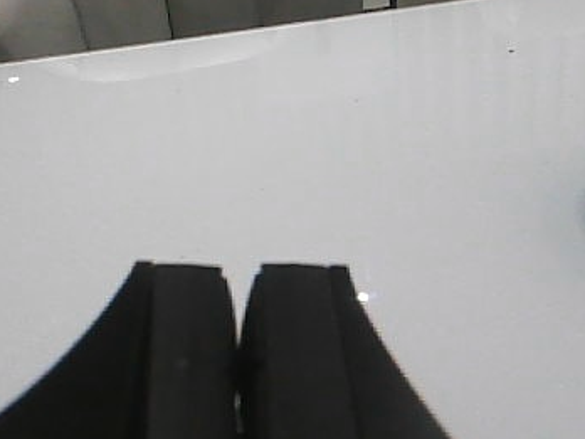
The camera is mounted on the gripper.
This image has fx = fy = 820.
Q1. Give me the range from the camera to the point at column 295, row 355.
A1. 0.095 meters

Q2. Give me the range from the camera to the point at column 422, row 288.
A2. 0.444 meters

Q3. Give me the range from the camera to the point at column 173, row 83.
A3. 0.764 meters

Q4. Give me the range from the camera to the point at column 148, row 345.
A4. 0.098 meters

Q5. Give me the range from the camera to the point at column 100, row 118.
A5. 0.702 meters

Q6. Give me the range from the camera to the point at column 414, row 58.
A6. 0.753 meters

